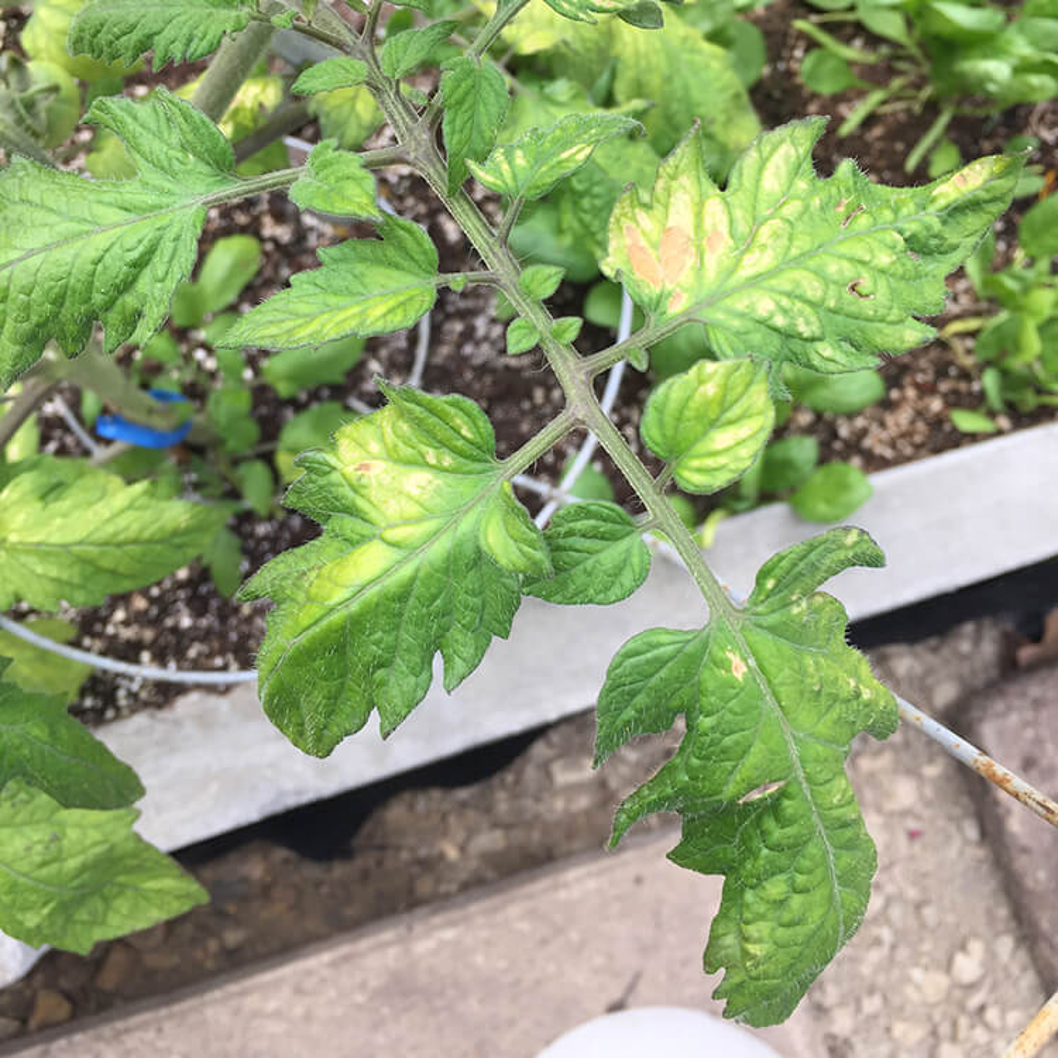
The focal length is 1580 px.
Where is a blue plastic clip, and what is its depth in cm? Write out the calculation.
Location: (144, 432)
Opposite edges: (98, 433), (189, 419)
Span in the image = √((189 - 98)² + (433 - 419)²) = 92 px
Physical span ≈ 2.6 cm
Depth = focal length · physical span / span in the image = 1580 · 2.6 / 92 = 44.7 cm
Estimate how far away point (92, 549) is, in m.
0.369
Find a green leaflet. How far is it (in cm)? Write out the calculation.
Location: (761, 766)
Opposite edges: (765, 563), (769, 1020)
Span in the image = √((769 - 765)² + (1020 - 563)²) = 457 px
Physical span ≈ 8.0 cm
Depth = focal length · physical span / span in the image = 1580 · 8.0 / 457 = 27.7 cm
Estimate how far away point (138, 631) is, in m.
0.502
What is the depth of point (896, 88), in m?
0.541
